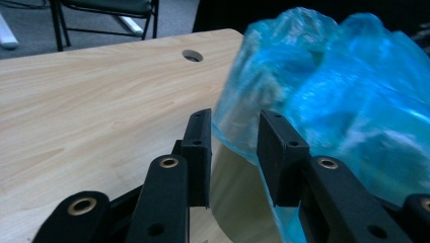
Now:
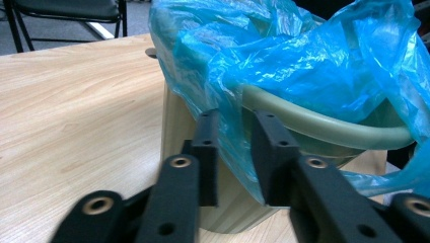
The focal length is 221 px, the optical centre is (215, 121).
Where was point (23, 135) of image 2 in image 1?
[80, 129]
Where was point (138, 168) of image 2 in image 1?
hidden
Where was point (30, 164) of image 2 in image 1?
[87, 157]
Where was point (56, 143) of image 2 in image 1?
[107, 138]
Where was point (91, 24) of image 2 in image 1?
[123, 18]
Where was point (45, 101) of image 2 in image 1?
[96, 98]
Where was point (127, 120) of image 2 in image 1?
[167, 121]
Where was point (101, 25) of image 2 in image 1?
[132, 19]
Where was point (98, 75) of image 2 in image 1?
[141, 75]
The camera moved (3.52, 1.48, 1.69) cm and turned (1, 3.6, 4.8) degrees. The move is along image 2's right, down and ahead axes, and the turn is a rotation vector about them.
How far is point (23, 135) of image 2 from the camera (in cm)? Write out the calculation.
Match in image 1: (80, 129)
Lens distortion: small
Corrected for the turn = (80, 129) rotated by (-1, -3.6, -4.8) degrees = (61, 146)
Disparity in x = 61 - 23 = 38 px
Pixels from centre = 61 - 215 = -154 px
Depth = (focal length · move right - pixels from centre · move ahead) / disparity = (221 · 3.52 - (-154) · 1.69) / 38 = (777.92 - (-260.26)) / 38 = 1038.18 / 38 = 27.3 cm
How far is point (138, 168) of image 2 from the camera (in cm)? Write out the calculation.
Match in image 1: hidden, so can't triangulate
Depth ≈ 27.8 cm
